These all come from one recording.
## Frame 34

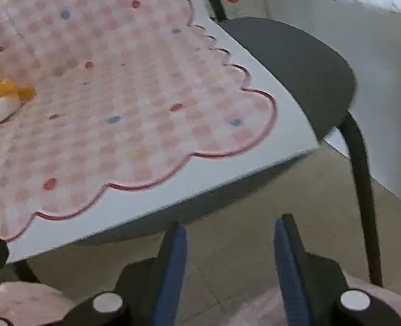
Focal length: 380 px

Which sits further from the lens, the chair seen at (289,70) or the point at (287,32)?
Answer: point at (287,32)
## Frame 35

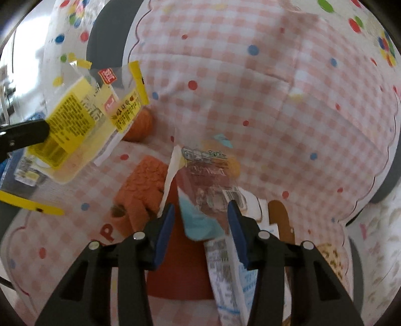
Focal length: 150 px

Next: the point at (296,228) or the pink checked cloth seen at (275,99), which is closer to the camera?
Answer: pink checked cloth seen at (275,99)
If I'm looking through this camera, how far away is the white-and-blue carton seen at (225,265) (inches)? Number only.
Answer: 3.9
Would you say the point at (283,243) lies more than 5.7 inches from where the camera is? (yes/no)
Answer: no
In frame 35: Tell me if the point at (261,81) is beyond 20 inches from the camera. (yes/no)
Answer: no
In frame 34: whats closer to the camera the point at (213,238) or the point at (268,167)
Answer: point at (268,167)
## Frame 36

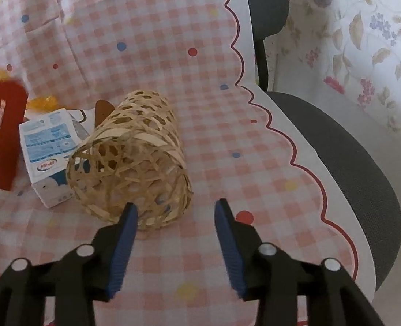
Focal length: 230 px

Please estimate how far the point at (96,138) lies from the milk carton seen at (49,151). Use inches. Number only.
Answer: 3.8
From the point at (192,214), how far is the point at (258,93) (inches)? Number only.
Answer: 9.7
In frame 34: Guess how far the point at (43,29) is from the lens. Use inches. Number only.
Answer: 21.8
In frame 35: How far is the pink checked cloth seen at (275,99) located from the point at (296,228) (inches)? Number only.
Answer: 8.1
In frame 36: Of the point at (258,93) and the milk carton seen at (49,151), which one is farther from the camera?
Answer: point at (258,93)
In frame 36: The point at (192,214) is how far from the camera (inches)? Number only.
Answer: 7.4
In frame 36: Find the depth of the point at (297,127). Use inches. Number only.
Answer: 10.6
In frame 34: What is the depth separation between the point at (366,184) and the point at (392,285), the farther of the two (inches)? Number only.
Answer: 10.1
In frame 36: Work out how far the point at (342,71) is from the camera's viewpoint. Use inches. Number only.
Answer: 16.8
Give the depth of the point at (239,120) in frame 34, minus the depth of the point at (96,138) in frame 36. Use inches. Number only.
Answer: 7.9
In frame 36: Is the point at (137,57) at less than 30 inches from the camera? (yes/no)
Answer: yes
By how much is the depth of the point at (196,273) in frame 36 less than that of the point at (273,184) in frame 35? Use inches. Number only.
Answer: 4.6
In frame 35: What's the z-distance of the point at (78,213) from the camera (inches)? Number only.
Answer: 5.5
